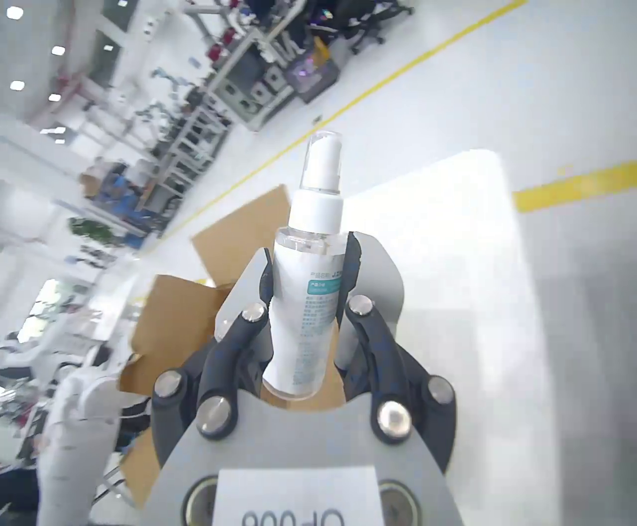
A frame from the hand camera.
Question: For this image, determine the depth of the spot at (526, 192). In centimeters, please. Roughly is fine.
Answer: 85

Question: I want to know how far the white spray bottle at (305, 298) is from the spot at (550, 245). In centimeters, please. Roughly is fine.
Answer: 102

Question: i need the depth for the white spray bottle at (305, 298)
In centimeters, please. Roughly is fine.
Answer: 11

Question: From the camera's point of view, is the spot at (448, 365) or the spot at (269, 68) farther away?
Answer: spot at (269, 68)

Question: how far is it the spot at (448, 365) to the spot at (229, 139)
In centimeters, please. Roughly is fine.
Answer: 553

